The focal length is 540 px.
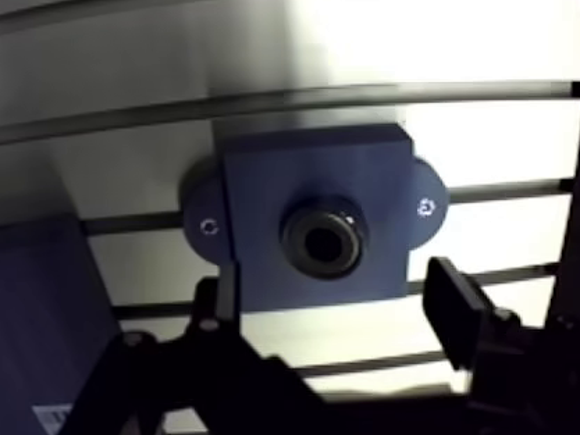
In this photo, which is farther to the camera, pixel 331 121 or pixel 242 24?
pixel 331 121

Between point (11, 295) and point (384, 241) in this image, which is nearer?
point (384, 241)

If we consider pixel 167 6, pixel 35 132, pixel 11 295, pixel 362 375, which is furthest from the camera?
pixel 362 375

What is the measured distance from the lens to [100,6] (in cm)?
19.9

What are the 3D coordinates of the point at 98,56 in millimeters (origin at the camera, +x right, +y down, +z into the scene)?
(-78, -67, 202)

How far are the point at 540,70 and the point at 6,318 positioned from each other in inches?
11.51

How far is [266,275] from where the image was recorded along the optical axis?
22.6 cm

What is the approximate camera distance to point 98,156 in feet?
0.728

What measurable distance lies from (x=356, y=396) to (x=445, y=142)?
0.511 feet

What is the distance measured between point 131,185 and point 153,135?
0.085 feet

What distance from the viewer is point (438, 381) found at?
11.81 inches

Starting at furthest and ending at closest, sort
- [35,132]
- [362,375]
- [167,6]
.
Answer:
[362,375], [35,132], [167,6]

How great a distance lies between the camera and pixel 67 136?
216 mm

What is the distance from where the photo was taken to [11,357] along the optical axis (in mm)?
261

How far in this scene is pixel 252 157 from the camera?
20.2 centimetres

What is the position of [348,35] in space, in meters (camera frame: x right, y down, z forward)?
(0.025, -0.074, 0.207)

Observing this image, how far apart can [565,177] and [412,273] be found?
0.307ft

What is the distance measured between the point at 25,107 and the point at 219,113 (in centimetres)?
8.5

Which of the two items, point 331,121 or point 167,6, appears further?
point 331,121

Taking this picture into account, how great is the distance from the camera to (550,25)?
0.210 meters

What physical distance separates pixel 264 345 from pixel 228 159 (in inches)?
4.55

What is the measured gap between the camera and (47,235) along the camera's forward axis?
0.734ft

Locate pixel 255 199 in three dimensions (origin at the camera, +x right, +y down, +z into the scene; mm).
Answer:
(-14, -7, 209)
